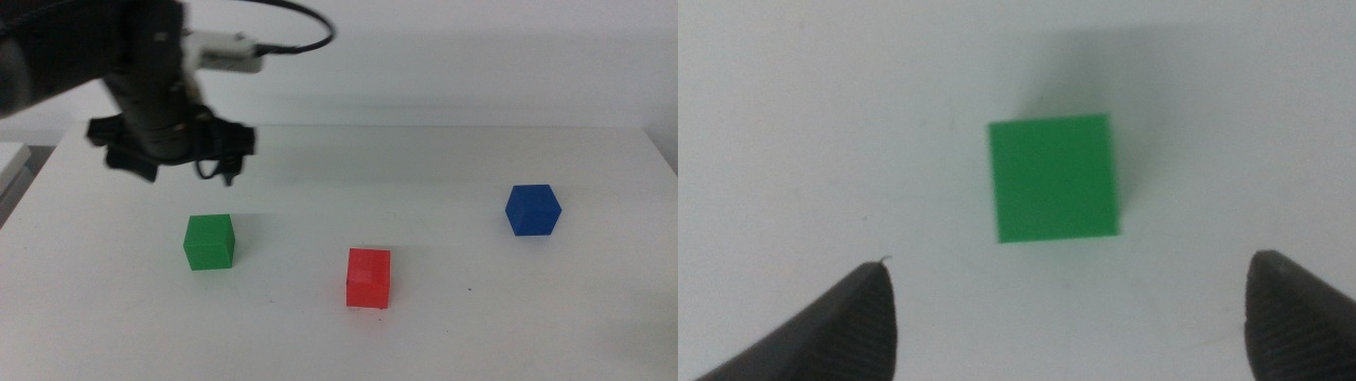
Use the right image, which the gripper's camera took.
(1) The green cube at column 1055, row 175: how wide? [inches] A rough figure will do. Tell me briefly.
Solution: 2 inches wide.
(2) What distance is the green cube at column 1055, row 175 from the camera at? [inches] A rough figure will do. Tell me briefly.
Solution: Its depth is about 9 inches.
